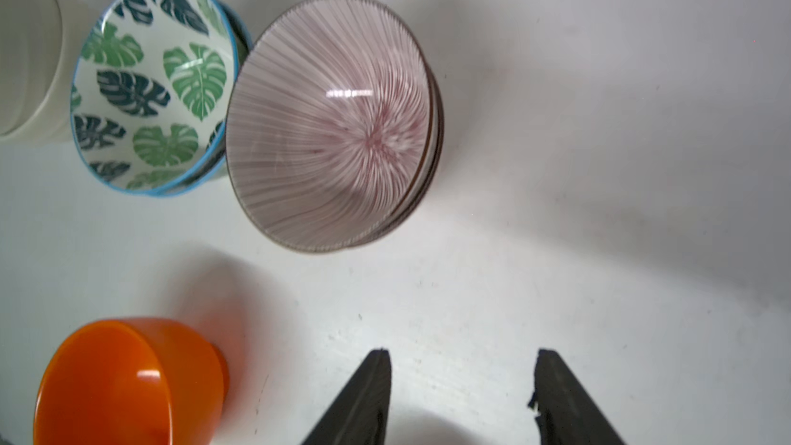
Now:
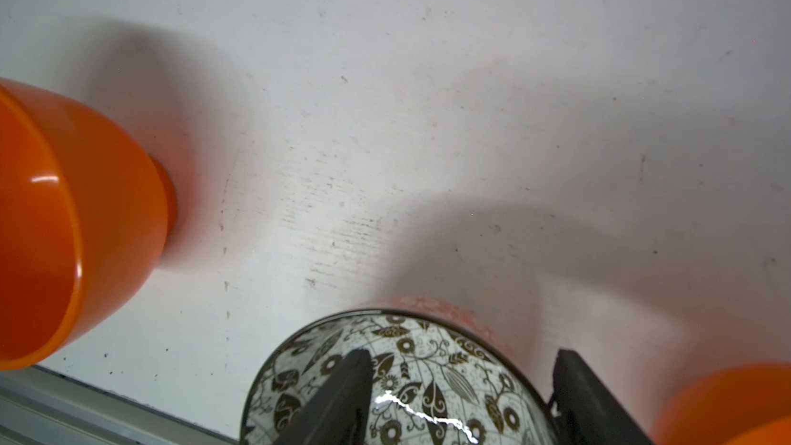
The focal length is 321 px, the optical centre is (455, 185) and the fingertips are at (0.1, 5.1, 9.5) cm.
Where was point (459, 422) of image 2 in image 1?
out of view
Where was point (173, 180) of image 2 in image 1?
[229, 367]
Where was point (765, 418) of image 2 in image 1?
out of view
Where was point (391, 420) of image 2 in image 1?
out of view
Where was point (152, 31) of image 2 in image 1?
[235, 261]
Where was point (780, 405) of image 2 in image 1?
out of view
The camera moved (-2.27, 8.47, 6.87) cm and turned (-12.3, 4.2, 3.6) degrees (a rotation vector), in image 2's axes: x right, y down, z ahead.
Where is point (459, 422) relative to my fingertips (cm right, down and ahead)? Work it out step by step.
In image 1: out of view, so can't triangulate
Depth by eye ≈ 13.3 cm
Right of the camera ≈ 0.1 cm
Down from the camera ≈ 9.2 cm
Offset = (right, down, depth) - fingertips = (0.1, 9.2, 13.3) - (0.1, 5.1, 9.5) = (0.0, 4.1, 3.8) cm
If I closed now, would that point be between the fingertips? no
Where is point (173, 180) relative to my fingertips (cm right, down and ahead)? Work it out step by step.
In image 1: (229, 367)
Lens distortion: small, but non-square pixels can throw off triangulation
Depth by eye ≈ 17.0 cm
Right of the camera = (x - centre x) · depth / focal length = (173 - 455) · 17.0 / 321 = -14.9 cm
Down from the camera = (y - centre y) · depth / focal length = (180 - 185) · 17.0 / 321 = -0.3 cm
Offset = (right, down, depth) - fingertips = (-14.9, -0.3, 17.0) - (0.1, 5.1, 9.5) = (-15.0, -5.4, 7.5) cm
If I closed now, would that point be between the fingertips? no
